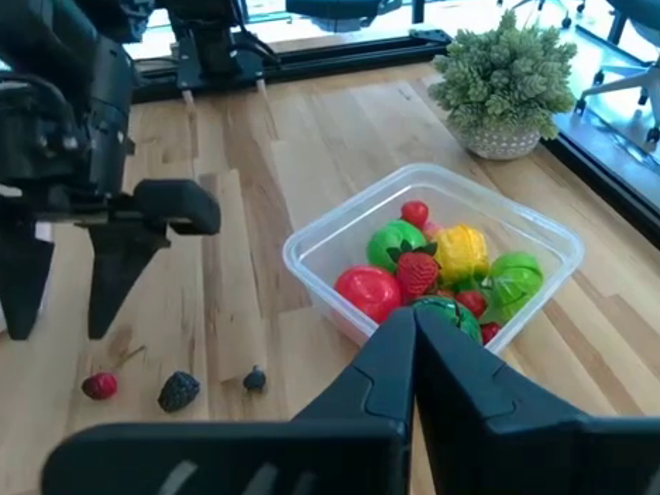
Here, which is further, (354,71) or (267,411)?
(354,71)

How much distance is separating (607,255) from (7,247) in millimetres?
463

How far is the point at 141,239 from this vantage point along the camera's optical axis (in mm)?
328

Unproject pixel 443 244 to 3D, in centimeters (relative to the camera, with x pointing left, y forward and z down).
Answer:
(-9.0, 35.9, -0.2)

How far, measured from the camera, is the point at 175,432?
37mm

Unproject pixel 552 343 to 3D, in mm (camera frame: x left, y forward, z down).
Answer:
(-170, 338, 74)

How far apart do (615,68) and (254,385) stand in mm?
3368

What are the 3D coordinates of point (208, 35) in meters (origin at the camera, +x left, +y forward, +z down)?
(0.171, 0.667, -0.300)

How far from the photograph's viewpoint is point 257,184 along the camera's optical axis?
52.1cm

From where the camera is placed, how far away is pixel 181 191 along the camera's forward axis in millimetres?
313

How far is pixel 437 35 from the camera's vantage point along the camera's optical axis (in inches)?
31.02

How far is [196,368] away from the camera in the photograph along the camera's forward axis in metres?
0.351

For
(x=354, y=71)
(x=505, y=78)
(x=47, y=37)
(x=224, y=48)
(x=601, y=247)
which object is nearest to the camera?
(x=47, y=37)

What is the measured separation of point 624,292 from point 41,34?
440 mm

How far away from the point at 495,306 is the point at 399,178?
145 millimetres

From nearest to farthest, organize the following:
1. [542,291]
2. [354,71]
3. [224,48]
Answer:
[542,291] → [224,48] → [354,71]

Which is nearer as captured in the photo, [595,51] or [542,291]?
[542,291]

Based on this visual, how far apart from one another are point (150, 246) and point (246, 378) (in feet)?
0.378

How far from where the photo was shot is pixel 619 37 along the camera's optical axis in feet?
10.359

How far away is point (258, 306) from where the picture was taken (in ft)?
1.279

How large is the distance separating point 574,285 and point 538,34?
0.257 metres

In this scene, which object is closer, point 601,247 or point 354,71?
point 601,247

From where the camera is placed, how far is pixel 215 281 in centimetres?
41.7
